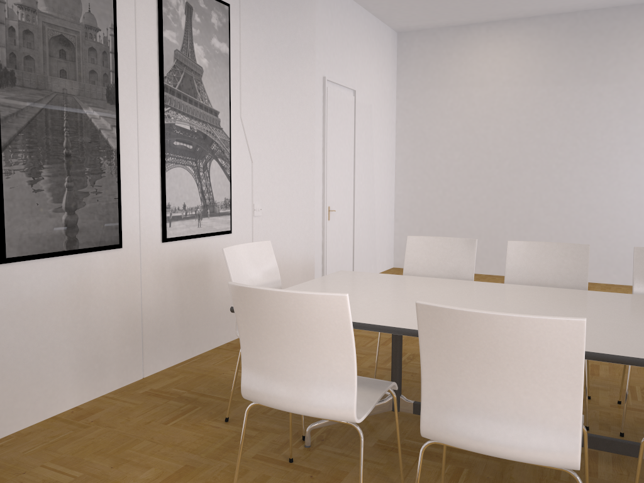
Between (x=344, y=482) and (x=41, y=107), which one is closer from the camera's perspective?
(x=344, y=482)

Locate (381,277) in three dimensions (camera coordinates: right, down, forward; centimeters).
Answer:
(36, 28, 336)

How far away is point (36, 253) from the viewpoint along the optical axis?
115 inches

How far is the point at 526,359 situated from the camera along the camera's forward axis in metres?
1.59

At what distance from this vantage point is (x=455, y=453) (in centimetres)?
266

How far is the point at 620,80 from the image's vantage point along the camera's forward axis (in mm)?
7006

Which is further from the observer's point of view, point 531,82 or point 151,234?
point 531,82

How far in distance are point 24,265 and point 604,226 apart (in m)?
6.76

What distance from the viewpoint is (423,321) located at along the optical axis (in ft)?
5.62

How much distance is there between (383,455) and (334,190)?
4126 millimetres

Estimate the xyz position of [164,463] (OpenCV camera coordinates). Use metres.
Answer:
(-0.72, 1.07, 2.55)

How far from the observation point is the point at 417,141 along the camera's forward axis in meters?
8.22

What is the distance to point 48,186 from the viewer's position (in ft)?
9.69

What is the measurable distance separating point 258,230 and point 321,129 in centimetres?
182

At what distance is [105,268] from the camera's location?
334 centimetres

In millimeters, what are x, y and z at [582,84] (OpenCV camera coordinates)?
(3358, -1876, 7201)

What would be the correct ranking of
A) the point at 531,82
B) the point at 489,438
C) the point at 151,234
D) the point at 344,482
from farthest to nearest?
the point at 531,82 > the point at 151,234 > the point at 344,482 > the point at 489,438

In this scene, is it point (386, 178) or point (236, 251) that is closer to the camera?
point (236, 251)

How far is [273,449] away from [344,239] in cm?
426

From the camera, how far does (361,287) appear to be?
119 inches

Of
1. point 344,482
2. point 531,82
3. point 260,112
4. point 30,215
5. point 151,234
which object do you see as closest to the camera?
point 344,482

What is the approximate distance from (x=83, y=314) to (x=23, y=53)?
4.72ft

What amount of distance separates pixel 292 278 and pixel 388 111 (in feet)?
12.0
